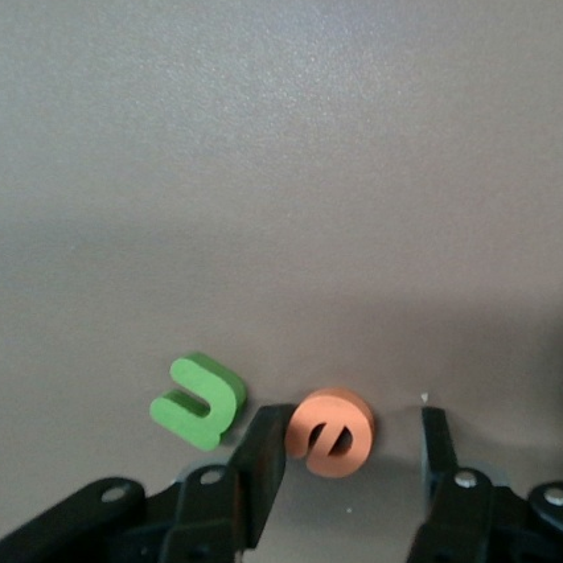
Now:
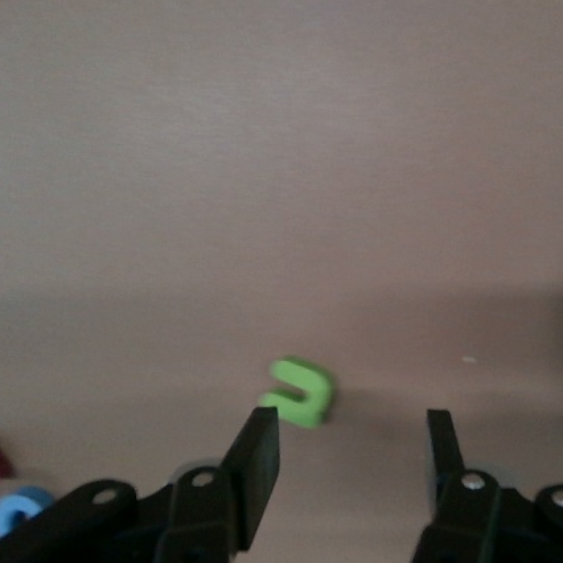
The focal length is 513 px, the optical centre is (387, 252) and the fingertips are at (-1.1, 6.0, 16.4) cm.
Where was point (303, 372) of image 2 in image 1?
[209, 376]
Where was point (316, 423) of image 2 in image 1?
[213, 444]
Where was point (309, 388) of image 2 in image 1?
[212, 398]
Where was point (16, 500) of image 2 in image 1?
out of view
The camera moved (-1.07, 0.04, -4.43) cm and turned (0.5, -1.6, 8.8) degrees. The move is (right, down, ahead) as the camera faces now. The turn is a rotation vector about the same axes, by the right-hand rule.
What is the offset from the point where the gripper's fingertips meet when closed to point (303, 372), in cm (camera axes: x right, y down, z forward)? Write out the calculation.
In image 1: (209, 376)
Lens distortion: small
Without the rotation = (209, 376) rotated by (-0.5, 1.6, -8.8) degrees = (246, 404)
Parallax in x = 246 − 303 = -57 px
Pixels from centre = 246 − 387 = -141 px
Depth = (focal length × move right − pixels from centre × move ahead) ÷ parallax = (513 × (-1.07) − (-141) × (-4.43)) ÷ (-57) = (-548.91 − 624.63) ÷ (-57) = -1173.54 ÷ (-57) = 20.6 cm
Right of the camera = (x − centre x) × depth ÷ focal length = (303 − 387) × 20.6 ÷ 513 = -3.4 cm
Down from the camera = (y − centre y) × depth ÷ focal length = (372 − 252) × 20.6 ÷ 513 = 4.8 cm
From the fingertips = (right, down, depth) − fingertips = (-3.4, 4.8, 20.6) − (-1.1, 6.0, 16.4) = (-2.3, -1.2, 4.2) cm
Between the fingers? no
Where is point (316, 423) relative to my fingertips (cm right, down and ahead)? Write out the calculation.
In image 1: (213, 444)
Lens distortion: small
Without the rotation = (213, 444) rotated by (-0.5, 1.6, -8.8) degrees = (260, 471)
Parallax in x = 260 − 316 = -56 px
Pixels from centre = 260 − 387 = -127 px
Depth = (focal length × move right − pixels from centre × move ahead) ÷ parallax = (513 × (-1.07) − (-127) × (-4.43)) ÷ (-56) = (-548.91 − 562.61) ÷ (-56) = -1111.52 ÷ (-56) = 19.8 cm
Right of the camera = (x − centre x) × depth ÷ focal length = (316 − 387) × 19.8 ÷ 513 = -2.7 cm
Down from the camera = (y − centre y) × depth ÷ focal length = (423 − 252) × 19.8 ÷ 513 = 6.6 cm
From the fingertips = (right, down, depth) − fingertips = (-2.7, 6.6, 19.8) − (-1.1, 6.0, 16.4) = (-1.6, 0.6, 3.4) cm
Between the fingers? no
